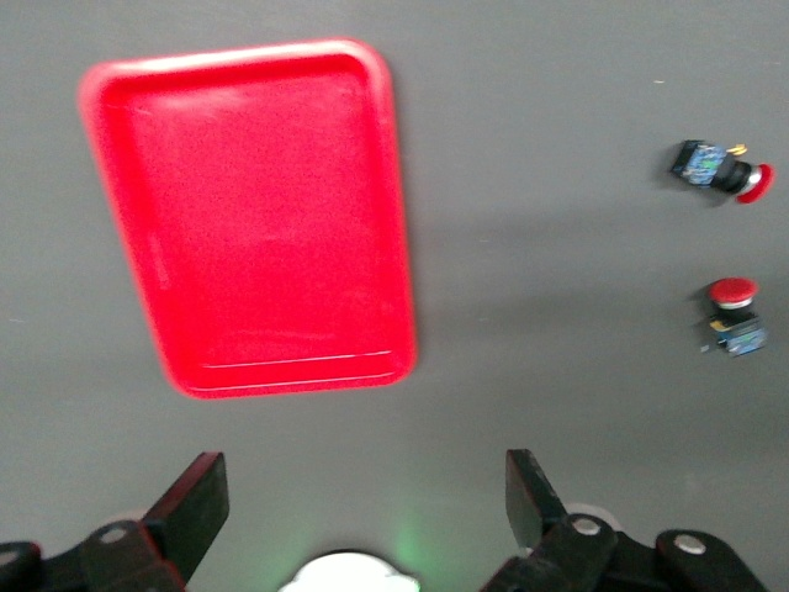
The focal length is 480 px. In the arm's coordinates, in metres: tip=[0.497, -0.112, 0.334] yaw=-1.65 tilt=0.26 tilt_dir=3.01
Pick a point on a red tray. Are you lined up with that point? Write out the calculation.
Red tray: pixel (259, 222)
Going straight down, the gripper lands at: (391, 250)
Gap right in the image ~ -0.132 m
Gap up in the image ~ 0.028 m
Image right, in the arm's axes = (cos(yaw), sin(yaw)) = (cos(-1.65), sin(-1.65)) = (-0.079, -0.997)
Image up, in the arm's axes = (-sin(yaw), cos(yaw)) = (0.997, -0.079)
Move = gap right * image right + gap up * image up = -0.132 * (-0.079, -0.997) + 0.028 * (0.997, -0.079) = (0.038, 0.129) m
Target = tip + move = (0.497, -0.112) + (0.038, 0.129) = (0.535, 0.017) m
Length of the move = sqrt(0.038**2 + 0.129**2) = 0.134 m
Lined up (within 0.02 m)? 0.134 >= 0.02, so no
